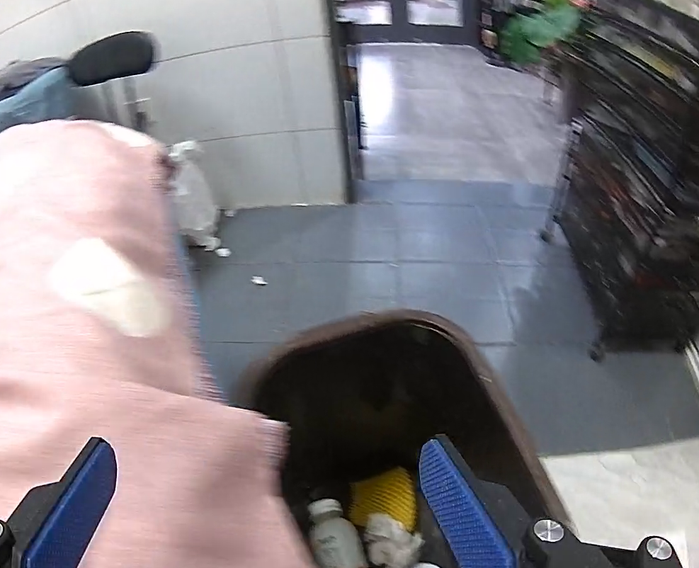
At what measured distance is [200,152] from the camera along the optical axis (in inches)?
50.88

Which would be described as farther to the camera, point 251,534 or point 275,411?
point 275,411

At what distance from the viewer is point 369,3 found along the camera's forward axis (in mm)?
3573

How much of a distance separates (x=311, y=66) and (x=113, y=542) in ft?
4.097

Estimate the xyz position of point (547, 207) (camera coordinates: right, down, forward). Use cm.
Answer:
(71.9, -28.5, 144.4)

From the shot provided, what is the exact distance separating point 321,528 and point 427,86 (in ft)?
9.535

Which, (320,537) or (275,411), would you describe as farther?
(320,537)

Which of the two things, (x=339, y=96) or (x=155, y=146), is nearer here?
(x=155, y=146)

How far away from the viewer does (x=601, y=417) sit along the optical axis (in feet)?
2.800

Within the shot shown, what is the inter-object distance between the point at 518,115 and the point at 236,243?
2012mm

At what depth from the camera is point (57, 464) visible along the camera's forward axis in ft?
0.360

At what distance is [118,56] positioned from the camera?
93.2 cm

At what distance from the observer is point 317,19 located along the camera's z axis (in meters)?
1.036

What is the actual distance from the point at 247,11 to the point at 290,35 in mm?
138

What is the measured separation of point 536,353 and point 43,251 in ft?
3.383

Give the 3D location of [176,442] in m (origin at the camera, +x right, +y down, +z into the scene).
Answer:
(-0.060, 0.056, 0.139)

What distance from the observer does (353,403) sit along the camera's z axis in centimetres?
44.8

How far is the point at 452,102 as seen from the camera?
256.0 centimetres

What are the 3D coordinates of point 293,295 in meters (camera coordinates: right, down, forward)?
(-0.150, 0.031, 1.164)

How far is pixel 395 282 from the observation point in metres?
1.187

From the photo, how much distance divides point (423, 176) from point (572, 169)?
80.3cm

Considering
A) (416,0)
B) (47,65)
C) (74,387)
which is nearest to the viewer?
(74,387)

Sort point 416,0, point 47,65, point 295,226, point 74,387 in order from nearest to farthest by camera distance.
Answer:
point 74,387 → point 47,65 → point 295,226 → point 416,0
